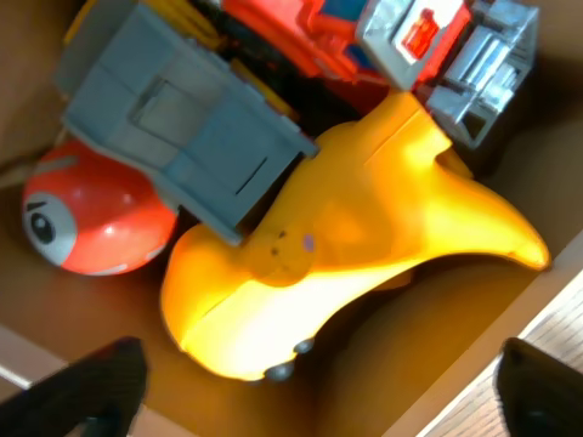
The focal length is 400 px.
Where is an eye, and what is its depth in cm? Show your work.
Location: (50, 222)
Endpoints: (25, 201), (72, 248)
Apparent size = sqrt((72 - 25)^2 + (248 - 201)^2) = 66 px
Physical size ≈ 2.4 cm
Depth = focal length * physical size / apparent size = 400 * 2.4 / 66 = 14.5 cm
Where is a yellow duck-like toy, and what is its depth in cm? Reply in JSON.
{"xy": [379, 210], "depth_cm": 11.4}
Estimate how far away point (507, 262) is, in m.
0.131
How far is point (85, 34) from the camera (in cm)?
11.7
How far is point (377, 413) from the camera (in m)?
0.139
